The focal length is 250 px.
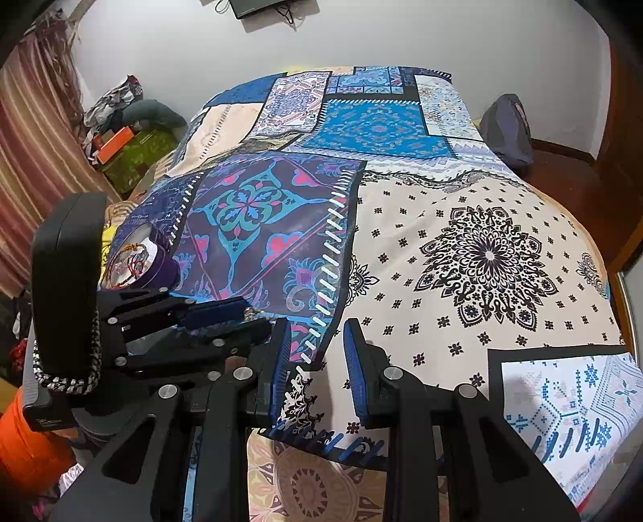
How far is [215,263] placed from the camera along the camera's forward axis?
227 millimetres

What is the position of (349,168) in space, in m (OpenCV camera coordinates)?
(0.041, -0.109, 0.263)

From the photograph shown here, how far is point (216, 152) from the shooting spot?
20.09 inches

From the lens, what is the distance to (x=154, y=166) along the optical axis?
3.311ft

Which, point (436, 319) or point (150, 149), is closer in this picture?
point (436, 319)

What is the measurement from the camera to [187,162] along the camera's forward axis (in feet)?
1.629

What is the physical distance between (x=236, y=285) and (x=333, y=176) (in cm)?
14.8

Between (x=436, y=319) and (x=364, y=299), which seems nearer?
(x=436, y=319)

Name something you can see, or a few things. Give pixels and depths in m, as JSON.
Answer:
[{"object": "dark bag", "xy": [506, 128], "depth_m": 0.822}]

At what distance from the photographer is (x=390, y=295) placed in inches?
6.23

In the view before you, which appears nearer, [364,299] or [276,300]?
[364,299]

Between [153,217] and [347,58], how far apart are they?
129.4cm

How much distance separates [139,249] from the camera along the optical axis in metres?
0.242

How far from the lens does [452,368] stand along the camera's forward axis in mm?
92

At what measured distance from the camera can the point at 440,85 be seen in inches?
17.50

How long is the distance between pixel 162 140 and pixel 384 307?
1.896 meters

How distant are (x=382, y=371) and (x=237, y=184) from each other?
252 mm

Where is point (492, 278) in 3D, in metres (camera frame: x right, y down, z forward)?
(0.106, 0.007, 0.120)
